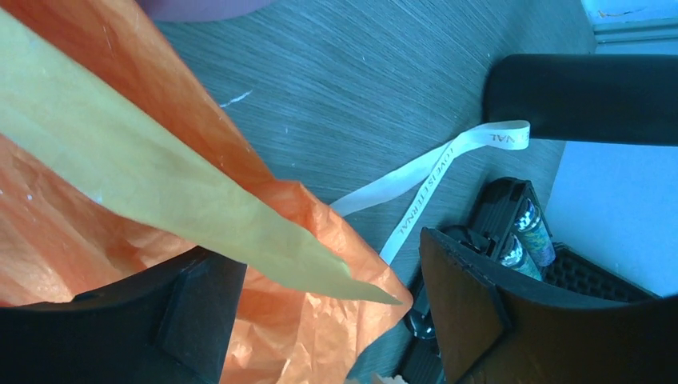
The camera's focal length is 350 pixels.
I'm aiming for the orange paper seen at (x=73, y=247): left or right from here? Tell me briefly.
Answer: My answer: left.
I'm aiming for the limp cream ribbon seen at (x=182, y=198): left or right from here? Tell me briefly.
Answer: My answer: left.
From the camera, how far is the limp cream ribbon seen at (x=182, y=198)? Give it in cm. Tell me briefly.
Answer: Approximately 10.9 cm.
